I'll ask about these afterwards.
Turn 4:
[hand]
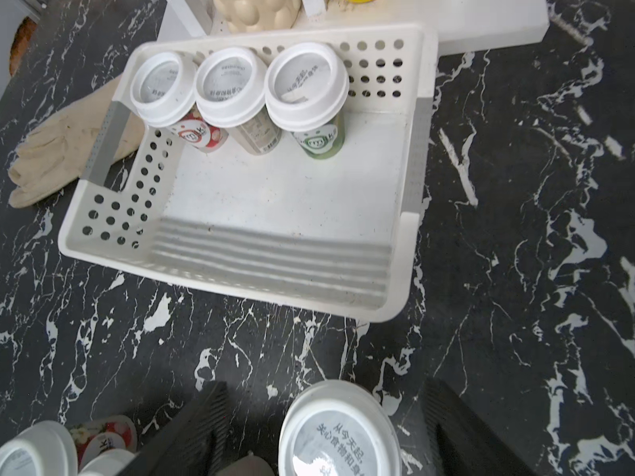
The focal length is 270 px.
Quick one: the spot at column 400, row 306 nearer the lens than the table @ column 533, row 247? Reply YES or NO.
YES
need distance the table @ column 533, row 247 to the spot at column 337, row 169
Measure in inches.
7.3
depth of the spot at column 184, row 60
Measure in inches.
10.2
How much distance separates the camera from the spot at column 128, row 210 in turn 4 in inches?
11.6
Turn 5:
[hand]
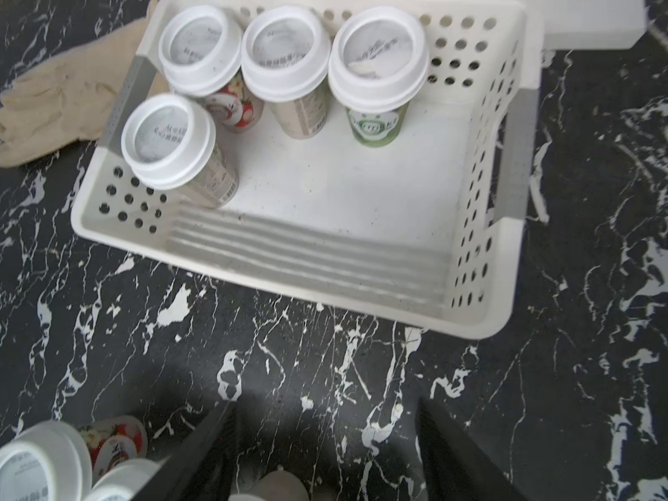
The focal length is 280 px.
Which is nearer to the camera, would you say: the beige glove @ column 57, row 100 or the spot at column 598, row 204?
spot at column 598, row 204
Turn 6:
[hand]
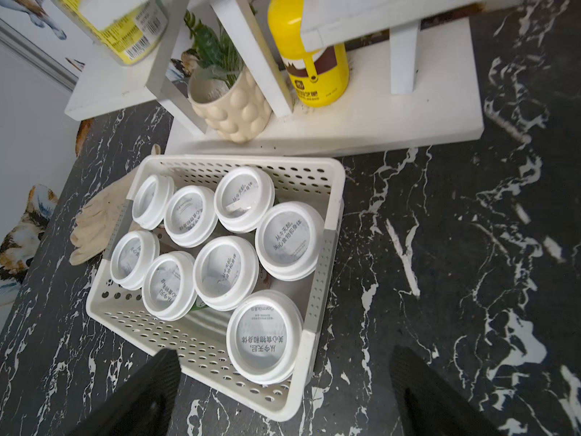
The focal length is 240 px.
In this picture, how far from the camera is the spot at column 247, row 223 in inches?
10.0
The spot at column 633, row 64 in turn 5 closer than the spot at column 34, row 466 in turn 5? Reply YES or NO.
NO
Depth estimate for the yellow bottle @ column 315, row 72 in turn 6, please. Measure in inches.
11.2
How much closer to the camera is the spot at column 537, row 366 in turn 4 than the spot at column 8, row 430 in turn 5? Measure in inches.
2.7
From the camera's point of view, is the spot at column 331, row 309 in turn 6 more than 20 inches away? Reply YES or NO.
NO
